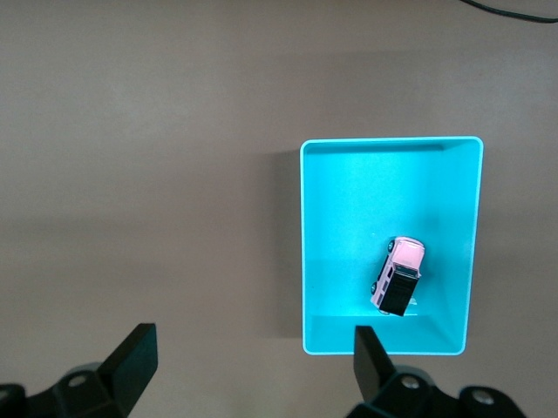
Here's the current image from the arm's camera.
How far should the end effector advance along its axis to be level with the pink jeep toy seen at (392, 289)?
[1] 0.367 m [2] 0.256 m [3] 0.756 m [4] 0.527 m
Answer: [1]
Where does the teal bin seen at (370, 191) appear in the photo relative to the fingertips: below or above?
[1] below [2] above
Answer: [2]
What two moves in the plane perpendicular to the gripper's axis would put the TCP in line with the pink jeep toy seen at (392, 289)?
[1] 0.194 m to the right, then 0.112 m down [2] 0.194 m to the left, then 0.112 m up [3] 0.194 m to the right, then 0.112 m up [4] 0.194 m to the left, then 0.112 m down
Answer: [1]
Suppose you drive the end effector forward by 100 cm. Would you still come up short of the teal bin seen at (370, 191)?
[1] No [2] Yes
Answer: [1]
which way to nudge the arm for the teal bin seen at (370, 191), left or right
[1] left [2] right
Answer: [2]
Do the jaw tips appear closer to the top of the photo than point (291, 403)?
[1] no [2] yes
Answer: [2]
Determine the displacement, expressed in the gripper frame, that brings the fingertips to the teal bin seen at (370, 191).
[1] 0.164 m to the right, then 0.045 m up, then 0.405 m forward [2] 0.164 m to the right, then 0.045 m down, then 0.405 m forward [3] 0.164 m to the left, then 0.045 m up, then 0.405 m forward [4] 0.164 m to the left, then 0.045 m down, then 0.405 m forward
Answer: [1]
